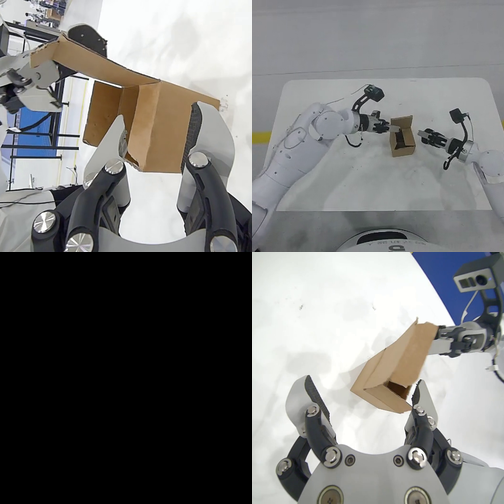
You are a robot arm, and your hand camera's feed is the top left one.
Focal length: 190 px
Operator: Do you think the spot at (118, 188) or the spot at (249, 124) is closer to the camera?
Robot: the spot at (118, 188)
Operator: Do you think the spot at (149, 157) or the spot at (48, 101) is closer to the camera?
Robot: the spot at (149, 157)
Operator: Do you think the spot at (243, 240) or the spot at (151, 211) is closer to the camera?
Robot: the spot at (243, 240)
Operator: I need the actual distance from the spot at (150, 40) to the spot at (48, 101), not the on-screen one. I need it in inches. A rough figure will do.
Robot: 9 in
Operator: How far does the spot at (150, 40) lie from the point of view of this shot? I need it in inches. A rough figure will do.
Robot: 13 in
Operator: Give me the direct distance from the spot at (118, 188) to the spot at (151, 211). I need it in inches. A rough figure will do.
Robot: 9 in
